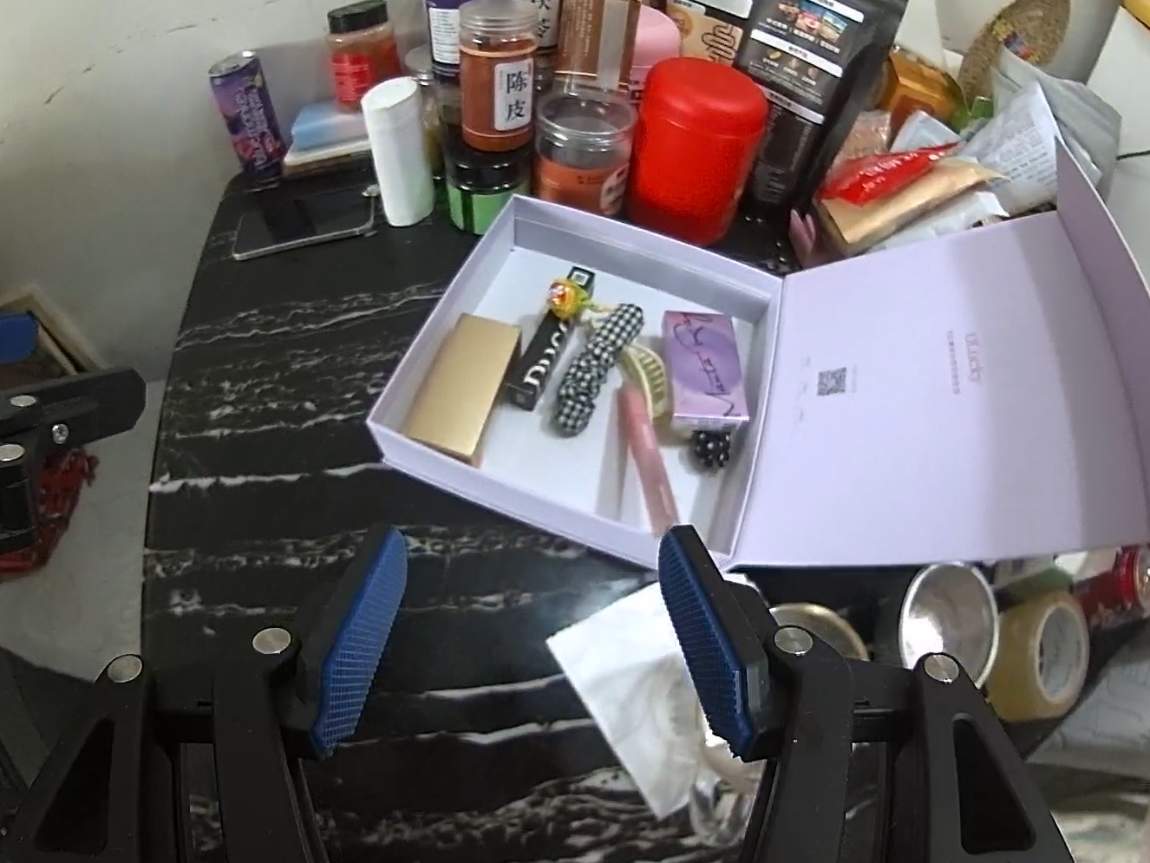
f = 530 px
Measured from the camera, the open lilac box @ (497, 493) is 30.1 cm away.
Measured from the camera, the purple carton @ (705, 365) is 33.8 cm away.
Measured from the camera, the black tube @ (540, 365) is 35.2 cm away.
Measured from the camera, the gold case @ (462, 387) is 32.9 cm away.
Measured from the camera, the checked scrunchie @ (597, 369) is 34.3 cm away.
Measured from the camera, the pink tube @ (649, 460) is 29.7 cm away.
